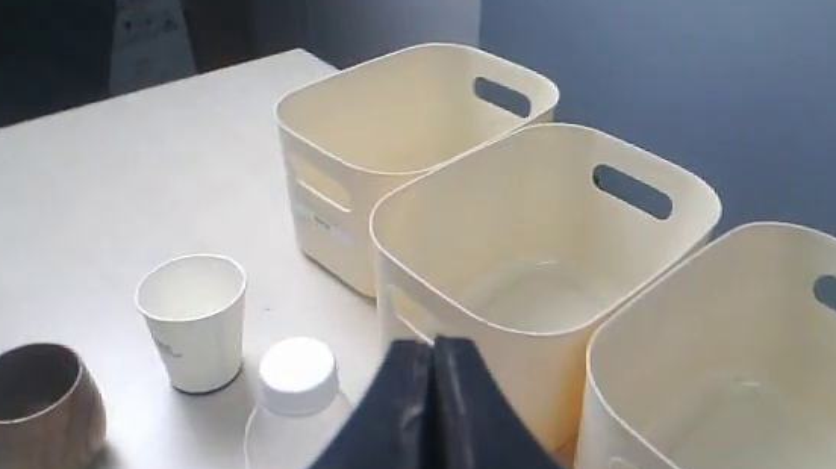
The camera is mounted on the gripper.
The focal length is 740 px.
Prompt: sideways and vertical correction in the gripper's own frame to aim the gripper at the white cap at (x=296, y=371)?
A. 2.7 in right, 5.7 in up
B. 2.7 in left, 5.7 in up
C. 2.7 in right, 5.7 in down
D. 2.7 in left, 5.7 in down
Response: D. 2.7 in left, 5.7 in down

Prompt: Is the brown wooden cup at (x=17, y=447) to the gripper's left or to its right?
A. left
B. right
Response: A. left

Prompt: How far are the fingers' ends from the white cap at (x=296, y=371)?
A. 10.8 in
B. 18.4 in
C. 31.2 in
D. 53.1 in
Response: A. 10.8 in

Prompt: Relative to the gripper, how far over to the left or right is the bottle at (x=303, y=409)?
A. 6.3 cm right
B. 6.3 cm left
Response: B. 6.3 cm left

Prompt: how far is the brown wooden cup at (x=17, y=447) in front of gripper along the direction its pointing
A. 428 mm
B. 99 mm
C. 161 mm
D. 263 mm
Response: D. 263 mm

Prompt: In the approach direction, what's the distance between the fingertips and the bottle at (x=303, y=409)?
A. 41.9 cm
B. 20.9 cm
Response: B. 20.9 cm

